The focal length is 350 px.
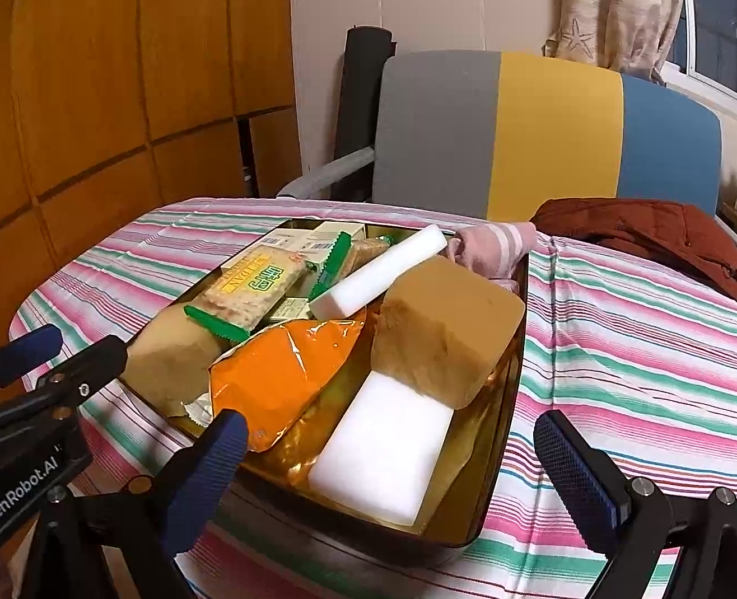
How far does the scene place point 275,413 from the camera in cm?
17.6

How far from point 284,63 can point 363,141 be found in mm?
569

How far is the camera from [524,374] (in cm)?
24.4

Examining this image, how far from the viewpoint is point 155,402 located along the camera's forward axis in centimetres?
19.5

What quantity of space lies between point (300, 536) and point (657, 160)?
1.120m

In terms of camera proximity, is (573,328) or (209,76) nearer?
(573,328)

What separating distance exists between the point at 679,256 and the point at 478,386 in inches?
17.92

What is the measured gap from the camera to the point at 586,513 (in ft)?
0.208

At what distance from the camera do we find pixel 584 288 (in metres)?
0.328

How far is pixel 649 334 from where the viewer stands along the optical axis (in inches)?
10.39

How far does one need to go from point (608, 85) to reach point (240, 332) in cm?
108.5

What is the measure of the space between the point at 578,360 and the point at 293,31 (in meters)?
1.601

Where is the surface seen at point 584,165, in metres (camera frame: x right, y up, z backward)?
(0.594, 0.381, -0.769)

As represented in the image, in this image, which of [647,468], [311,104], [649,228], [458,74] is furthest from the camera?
[311,104]

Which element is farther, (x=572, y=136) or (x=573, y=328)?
(x=572, y=136)

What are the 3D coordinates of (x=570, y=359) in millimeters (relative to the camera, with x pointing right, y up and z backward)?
(169, -50, -251)

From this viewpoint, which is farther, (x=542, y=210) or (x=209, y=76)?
(x=209, y=76)

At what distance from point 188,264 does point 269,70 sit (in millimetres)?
1111

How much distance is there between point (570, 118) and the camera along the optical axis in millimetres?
743

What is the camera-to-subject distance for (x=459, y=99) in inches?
34.26

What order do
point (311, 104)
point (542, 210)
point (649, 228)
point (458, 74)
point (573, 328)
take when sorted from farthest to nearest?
1. point (311, 104)
2. point (458, 74)
3. point (542, 210)
4. point (649, 228)
5. point (573, 328)

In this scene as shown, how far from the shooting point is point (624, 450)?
170 mm

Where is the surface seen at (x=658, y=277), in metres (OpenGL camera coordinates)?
(0.396, 0.035, -0.349)
